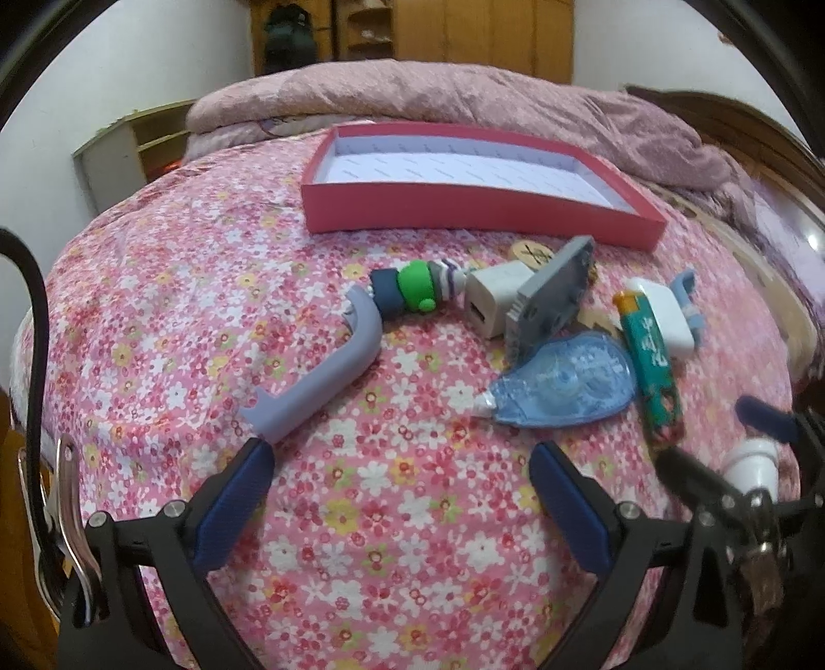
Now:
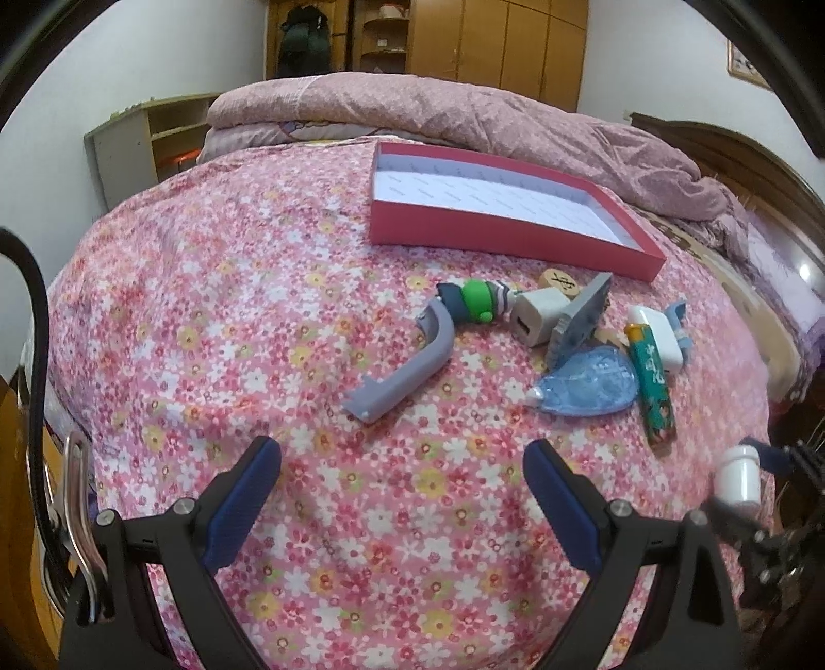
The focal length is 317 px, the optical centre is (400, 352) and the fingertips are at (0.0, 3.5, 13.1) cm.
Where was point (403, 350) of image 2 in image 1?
[325, 353]
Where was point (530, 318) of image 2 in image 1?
[483, 302]
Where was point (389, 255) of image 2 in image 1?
[327, 243]
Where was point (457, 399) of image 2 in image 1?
[382, 411]
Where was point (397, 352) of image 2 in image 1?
[318, 356]
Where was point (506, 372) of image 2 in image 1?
[451, 373]
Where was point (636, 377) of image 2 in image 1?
[632, 369]
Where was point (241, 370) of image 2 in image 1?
[164, 385]
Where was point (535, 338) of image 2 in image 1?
[491, 328]
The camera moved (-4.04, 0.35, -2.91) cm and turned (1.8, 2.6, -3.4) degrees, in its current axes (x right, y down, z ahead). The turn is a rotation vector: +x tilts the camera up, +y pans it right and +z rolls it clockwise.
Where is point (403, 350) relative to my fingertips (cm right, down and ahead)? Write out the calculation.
Same point in image 1: (325, 353)
Lens distortion: small
Without the rotation = (325, 353) rotated by (-1.8, -2.6, 3.4) degrees = (309, 358)
Shift in x = 309 - 403 = -94 px
Pixels from centre = 309 - 400 = -91 px
Depth = (focal length · move right - pixels from centre · move ahead) / shift = (317 · (-4.04) - (-91) · (-2.91)) / (-94) = (-1280.68 - 264.81) / (-94) = -1545.49 / (-94) = 16.4 cm
Right of the camera = (x - centre x) · depth / focal length = (403 - 400) · 16.4 / 317 = 0.2 cm
Down from the camera = (y - centre y) · depth / focal length = (350 - 352) · 16.4 / 317 = -0.1 cm
Offset = (right, down, depth) - fingertips = (0.2, -0.1, 16.4) - (0.0, 3.5, 13.1) = (0.2, -3.6, 3.3) cm
Is that point where the fingertips would close? no
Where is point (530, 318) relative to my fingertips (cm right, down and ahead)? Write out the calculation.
Same point in image 1: (483, 302)
Lens distortion: too large to triangulate
Estimated depth ≈ 16.2 cm
Right of the camera ≈ 7.1 cm
Down from the camera ≈ -1.8 cm
Offset = (right, down, depth) - fingertips = (7.1, -1.8, 16.2) - (0.0, 3.5, 13.1) = (7.1, -5.3, 3.1) cm
Is that point where the fingertips would close? no
